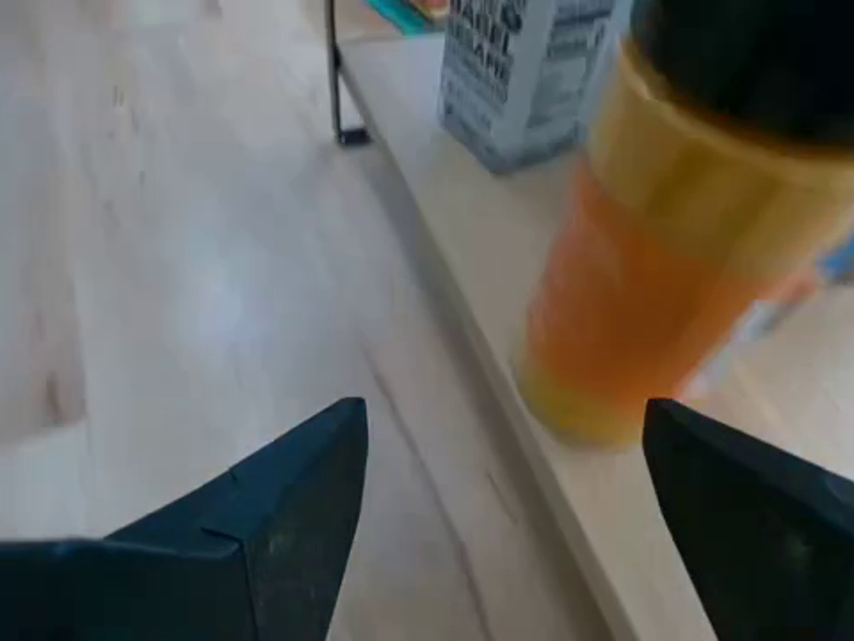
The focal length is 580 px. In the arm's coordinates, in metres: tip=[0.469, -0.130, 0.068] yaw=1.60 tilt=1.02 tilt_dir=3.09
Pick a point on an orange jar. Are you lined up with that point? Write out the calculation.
Orange jar: at (678, 250)
Where the gripper would land if lowered straight down: (459, 544)
Offset right in the image ≈ 0.021 m
Offset up in the image ≈ 0.013 m
Image right, in the arm's axes = (cos(yaw), sin(yaw)) = (cos(1.60), sin(1.60)) = (-0.029, 1.000)
Image up, in the arm's axes = (-sin(yaw), cos(yaw)) = (-1.000, -0.029)
Move = offset right · image right + offset up · image up = 0.021 · (-0.029, 1.000) + 0.013 · (-1.000, -0.029) = (-0.014, 0.021) m
Goal = tip + move = (0.469, -0.130) + (-0.014, 0.021) = (0.455, -0.109) m
Distance to move = √((-0.014)² + 0.021²) = 0.025 m
Lined up (within 0.02 m)? 0.025 ≥ 0.02, so no
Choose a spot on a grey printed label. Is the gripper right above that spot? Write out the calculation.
Grey printed label: at (504, 70)
Where the gripper would land if lowered straight down: (459, 544)
Offset right in the image ≈ 0.004 m
Offset up in the image ≈ 0.110 m
Image right, in the arm's axes = (cos(yaw), sin(yaw)) = (cos(1.60), sin(1.60)) = (-0.029, 1.000)
Image up, in the arm's axes = (-sin(yaw), cos(yaw)) = (-1.000, -0.029)
Move = offset right · image right + offset up · image up = 0.004 · (-0.029, 1.000) + 0.110 · (-1.000, -0.029) = (-0.110, 0.001) m
Goal = tip + move = (0.469, -0.130) + (-0.110, 0.001) = (0.359, -0.129) m
Distance to move = √((-0.110)² + 0.001²) = 0.110 m
Lined up (within 0.02 m)? 0.110 ≥ 0.02, so no
